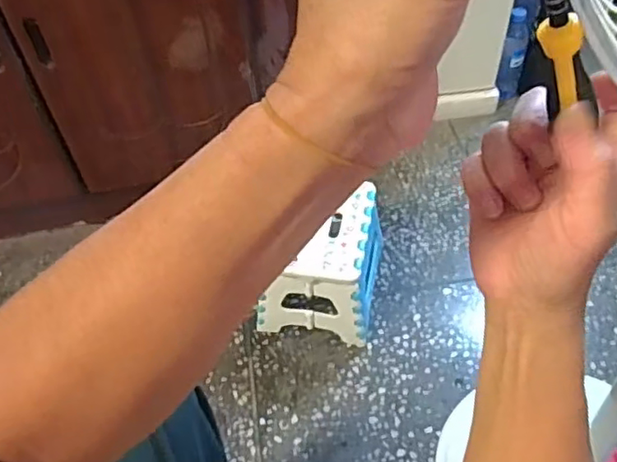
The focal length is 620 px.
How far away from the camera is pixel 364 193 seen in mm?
984

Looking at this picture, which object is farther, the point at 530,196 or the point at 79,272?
the point at 530,196

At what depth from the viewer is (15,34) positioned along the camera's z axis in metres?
0.869

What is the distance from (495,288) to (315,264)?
601mm

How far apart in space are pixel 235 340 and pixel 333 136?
2.778 ft

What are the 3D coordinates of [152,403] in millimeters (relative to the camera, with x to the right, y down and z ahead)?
(-61, 67, 239)

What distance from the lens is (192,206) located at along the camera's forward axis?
0.693 ft

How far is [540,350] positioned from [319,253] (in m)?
0.622

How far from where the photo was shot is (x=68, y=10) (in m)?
0.860

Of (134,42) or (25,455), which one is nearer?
(25,455)

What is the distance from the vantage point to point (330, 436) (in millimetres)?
906

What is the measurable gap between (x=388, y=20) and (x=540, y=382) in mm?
203

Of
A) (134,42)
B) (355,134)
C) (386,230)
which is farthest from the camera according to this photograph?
(386,230)

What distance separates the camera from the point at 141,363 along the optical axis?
0.224m

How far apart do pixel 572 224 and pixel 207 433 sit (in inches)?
15.29

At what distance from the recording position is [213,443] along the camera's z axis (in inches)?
21.63

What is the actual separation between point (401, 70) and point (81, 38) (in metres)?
0.819

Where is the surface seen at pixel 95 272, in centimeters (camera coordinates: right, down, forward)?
(-7.6, 1.5, 22.0)

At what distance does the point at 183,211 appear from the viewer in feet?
0.694

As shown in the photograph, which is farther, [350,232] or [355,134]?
[350,232]

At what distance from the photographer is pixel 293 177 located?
0.208 m

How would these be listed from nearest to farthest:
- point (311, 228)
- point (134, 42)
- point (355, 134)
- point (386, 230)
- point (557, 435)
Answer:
point (355, 134) → point (311, 228) → point (557, 435) → point (134, 42) → point (386, 230)

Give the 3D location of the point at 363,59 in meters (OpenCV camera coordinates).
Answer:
(0.017, -0.052, 0.189)
